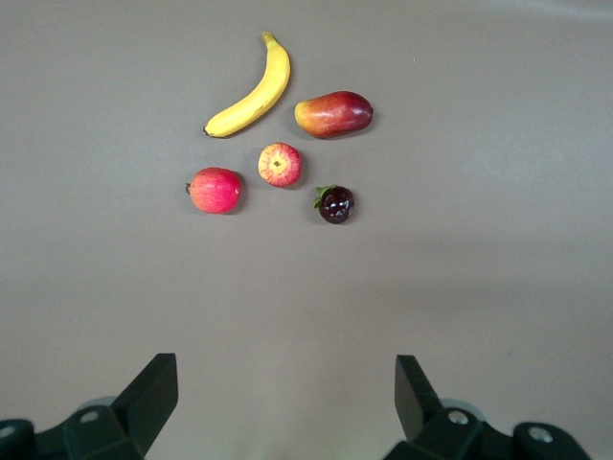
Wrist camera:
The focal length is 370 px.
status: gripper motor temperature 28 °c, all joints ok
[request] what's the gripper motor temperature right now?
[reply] 28 °c
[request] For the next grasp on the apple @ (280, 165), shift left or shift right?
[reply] Left.
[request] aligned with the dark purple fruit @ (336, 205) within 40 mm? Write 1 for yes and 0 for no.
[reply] 0
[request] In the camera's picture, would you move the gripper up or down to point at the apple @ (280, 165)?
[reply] Up.
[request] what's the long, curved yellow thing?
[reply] it's a banana.
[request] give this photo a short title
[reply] fruit on a grey surface
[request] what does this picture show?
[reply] a handful of fruits lie on a plain grey surface, with two dark gripper fingers at the bottom of the view.
